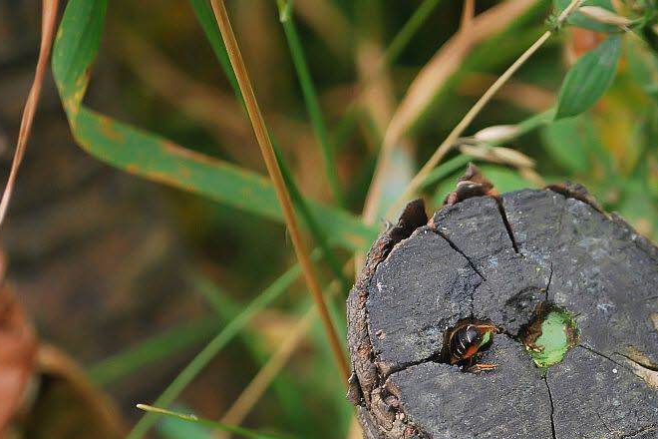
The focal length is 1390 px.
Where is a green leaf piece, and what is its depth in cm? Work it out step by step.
Position in the image: (589, 78)
Edges: (558, 118), (620, 35)
Span in pixels = sqrt((620 - 558)^2 + (118 - 35)^2) = 104 px
True span ≈ 2.1 cm
Depth = focal length * true span / span in pixels = 1390 * 2.1 / 104 = 28.1 cm
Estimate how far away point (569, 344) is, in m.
0.26
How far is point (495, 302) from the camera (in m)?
0.26
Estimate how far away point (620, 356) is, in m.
0.26
